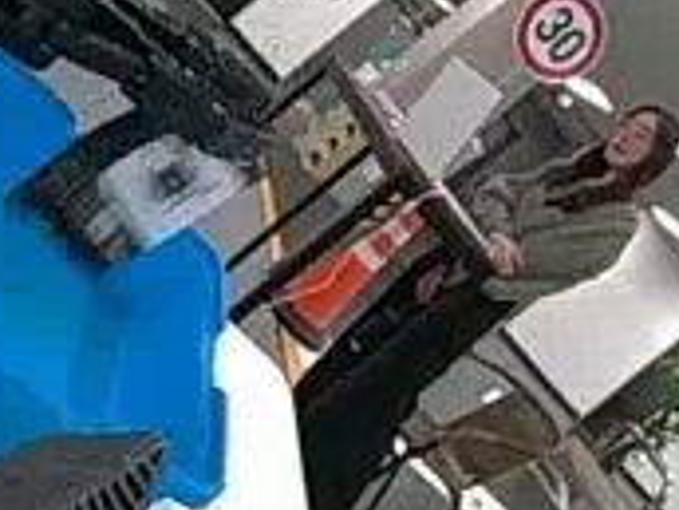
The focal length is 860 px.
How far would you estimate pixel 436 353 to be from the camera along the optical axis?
2205mm

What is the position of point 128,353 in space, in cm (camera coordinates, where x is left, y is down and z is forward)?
(14.2, 6.7, 62.7)

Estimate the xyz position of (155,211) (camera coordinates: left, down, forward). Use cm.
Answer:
(11.6, -2.9, 58.2)

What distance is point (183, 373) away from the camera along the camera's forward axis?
0.577 meters

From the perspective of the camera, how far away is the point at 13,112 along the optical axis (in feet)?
1.998

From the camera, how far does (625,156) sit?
2.421 meters

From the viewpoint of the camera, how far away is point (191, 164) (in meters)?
0.567

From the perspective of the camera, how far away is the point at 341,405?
86.37 inches

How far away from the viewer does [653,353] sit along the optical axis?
24.023ft

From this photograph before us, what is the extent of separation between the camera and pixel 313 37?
697.2 centimetres

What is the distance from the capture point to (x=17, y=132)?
2.030 feet
